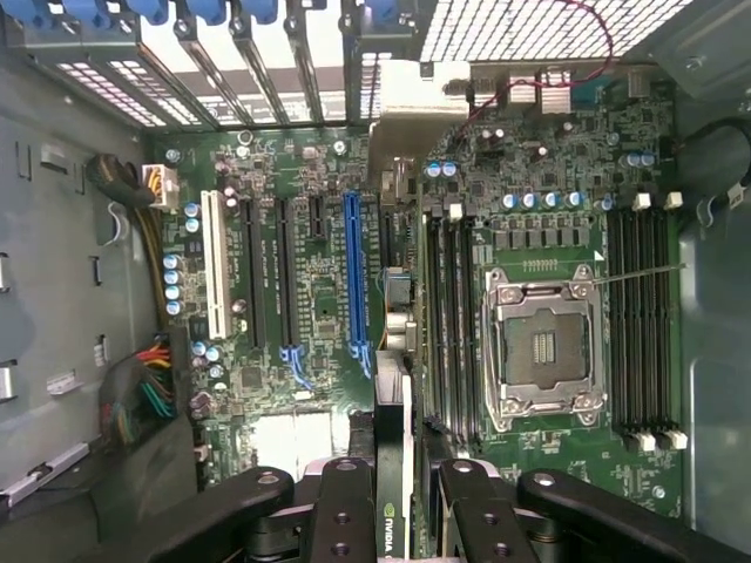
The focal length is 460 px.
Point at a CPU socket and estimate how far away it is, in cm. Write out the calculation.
Location: (541, 325)
Edge pixels: (538, 281), (546, 414)
Apparent size = √((546 − 538)² + (414 − 281)²) = 133 px
Real size ≈ 8.3 cm
Depth = focal length × real size ÷ apparent size = 460 × 8.3 ÷ 133 = 28.7 cm
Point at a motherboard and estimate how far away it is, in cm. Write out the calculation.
Location: (518, 272)
Edge pixels: (187, 328), (674, 298)
Apparent size = √((674 − 187)² + (328 − 298)²) = 488 px
Real size ≈ 30.4 cm
Depth = focal length × real size ÷ apparent size = 460 × 30.4 ÷ 488 = 28.7 cm
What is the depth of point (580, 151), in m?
0.285
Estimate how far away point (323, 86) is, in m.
0.224
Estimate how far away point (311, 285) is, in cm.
28.2
